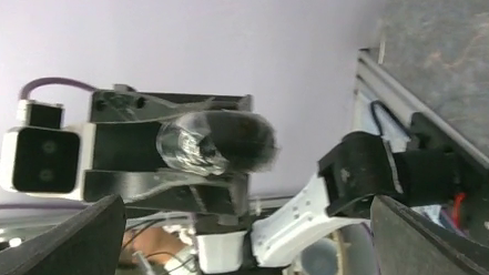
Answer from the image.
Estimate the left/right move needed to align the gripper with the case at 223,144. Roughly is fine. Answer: Around 0.01 m to the left.
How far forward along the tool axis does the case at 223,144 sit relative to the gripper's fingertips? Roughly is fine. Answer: Close to 0.02 m.
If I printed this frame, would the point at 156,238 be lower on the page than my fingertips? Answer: Yes.
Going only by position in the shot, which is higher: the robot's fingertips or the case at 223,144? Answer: The case at 223,144 is higher in the shot.
